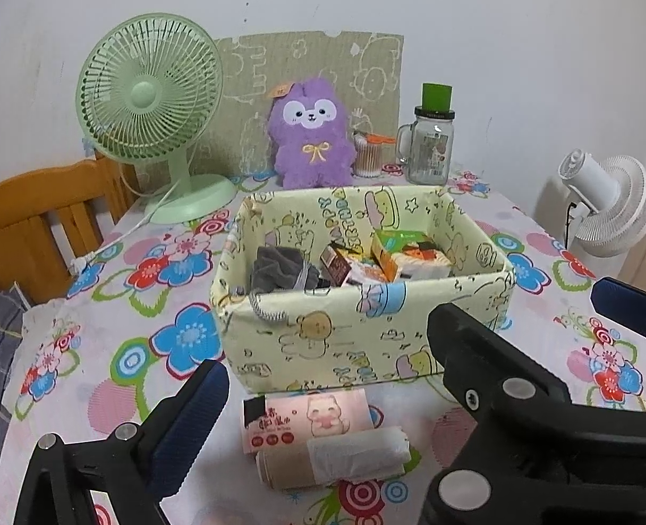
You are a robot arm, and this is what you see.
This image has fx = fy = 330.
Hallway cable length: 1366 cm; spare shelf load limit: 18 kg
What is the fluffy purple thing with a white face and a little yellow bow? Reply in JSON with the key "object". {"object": "plush toy"}
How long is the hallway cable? 1366 cm
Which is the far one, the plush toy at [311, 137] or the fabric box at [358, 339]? plush toy
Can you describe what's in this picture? A table with a floral tablecloth holds a yellow cartoon-print box of small items, a green fan, a purple plush toy and a glass jar mug, with black gripper parts in the foreground and a white fan off to the right.
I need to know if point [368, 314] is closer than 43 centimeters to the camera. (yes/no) Yes
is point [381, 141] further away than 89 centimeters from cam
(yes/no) No
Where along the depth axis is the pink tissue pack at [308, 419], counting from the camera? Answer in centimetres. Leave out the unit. 20.7
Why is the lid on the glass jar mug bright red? It isn't red; the lid is green.
